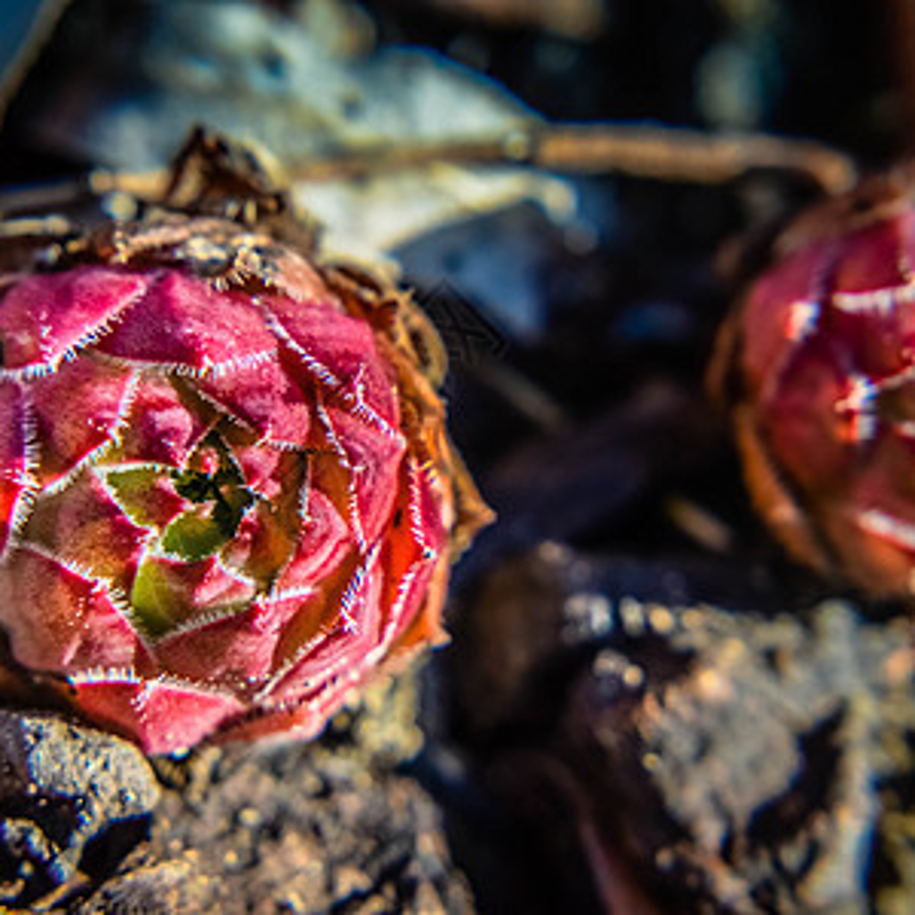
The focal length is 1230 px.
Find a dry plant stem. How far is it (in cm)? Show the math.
Pixel: (602, 157)
Endpoints: (291, 163), (852, 169)
Span in the image = √((852 - 291)² + (169 - 163)²) = 561 px
Physical span ≈ 3.3 cm
Distance from the camera = focal length · physical span / span in the image = 1230 · 3.3 / 561 = 7.2 cm
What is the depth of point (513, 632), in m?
0.063
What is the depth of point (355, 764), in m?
0.056
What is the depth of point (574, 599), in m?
0.062
